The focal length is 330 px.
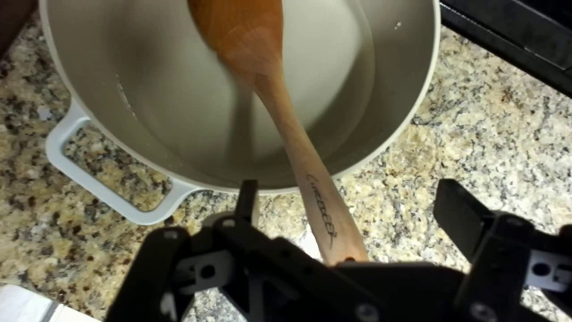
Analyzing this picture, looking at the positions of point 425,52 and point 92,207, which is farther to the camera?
point 92,207

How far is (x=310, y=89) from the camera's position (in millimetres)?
310

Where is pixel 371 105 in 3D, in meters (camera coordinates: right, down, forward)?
(0.073, -0.049, 0.286)

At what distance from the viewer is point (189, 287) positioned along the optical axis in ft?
0.365

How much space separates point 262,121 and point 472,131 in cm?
22.0

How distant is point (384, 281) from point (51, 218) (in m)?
0.288

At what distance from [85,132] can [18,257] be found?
0.371ft

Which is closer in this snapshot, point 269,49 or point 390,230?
point 269,49

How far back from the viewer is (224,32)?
0.280m

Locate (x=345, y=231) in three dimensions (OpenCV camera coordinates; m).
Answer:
(0.029, 0.035, 0.164)

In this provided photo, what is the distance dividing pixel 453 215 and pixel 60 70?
215 millimetres

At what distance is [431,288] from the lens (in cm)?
8.8

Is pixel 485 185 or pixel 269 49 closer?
pixel 269 49

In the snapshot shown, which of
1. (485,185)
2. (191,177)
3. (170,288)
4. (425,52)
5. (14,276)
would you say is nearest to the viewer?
(170,288)

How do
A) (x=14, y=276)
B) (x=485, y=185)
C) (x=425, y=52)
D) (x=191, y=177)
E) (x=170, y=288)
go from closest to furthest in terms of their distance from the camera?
(x=170, y=288)
(x=191, y=177)
(x=425, y=52)
(x=14, y=276)
(x=485, y=185)

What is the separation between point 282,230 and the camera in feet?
0.974

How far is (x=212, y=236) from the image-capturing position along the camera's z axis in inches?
4.39

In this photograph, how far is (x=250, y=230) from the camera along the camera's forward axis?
0.366 ft

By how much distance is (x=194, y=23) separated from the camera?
0.980 feet

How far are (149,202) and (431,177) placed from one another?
0.269 m

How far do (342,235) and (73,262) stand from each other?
23.6 centimetres

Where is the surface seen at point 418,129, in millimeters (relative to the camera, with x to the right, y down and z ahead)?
(132, -33, 334)

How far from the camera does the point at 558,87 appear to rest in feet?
1.184
